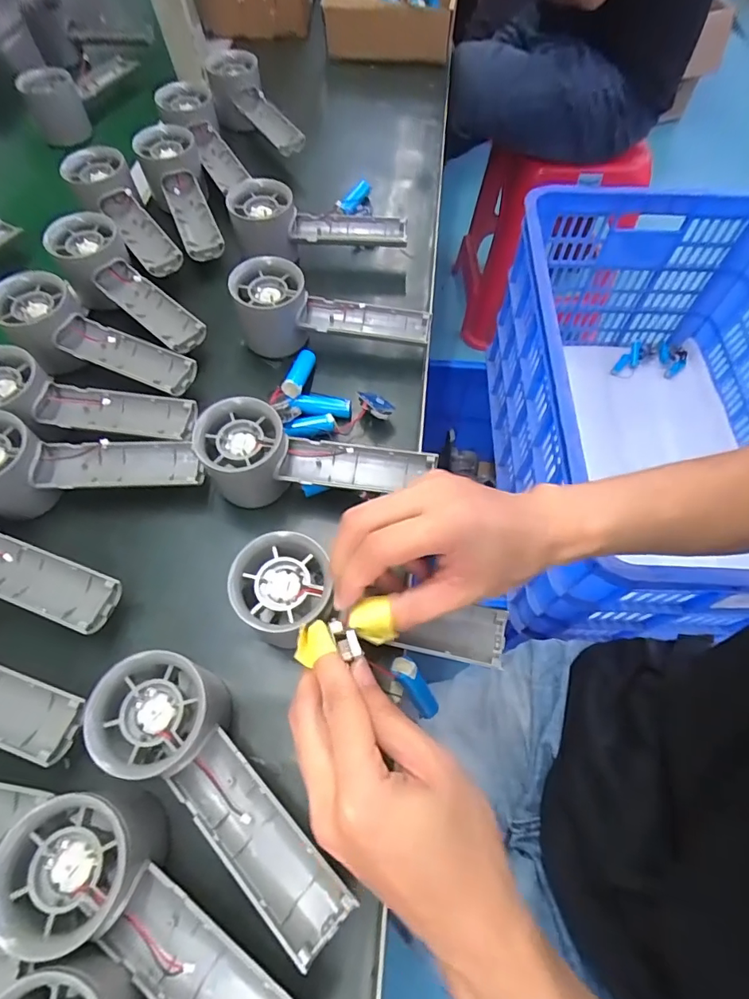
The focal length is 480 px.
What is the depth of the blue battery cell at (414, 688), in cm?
29.1
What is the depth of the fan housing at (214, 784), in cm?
25.3
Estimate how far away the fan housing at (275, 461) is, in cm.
33.2
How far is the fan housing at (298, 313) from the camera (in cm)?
39.4
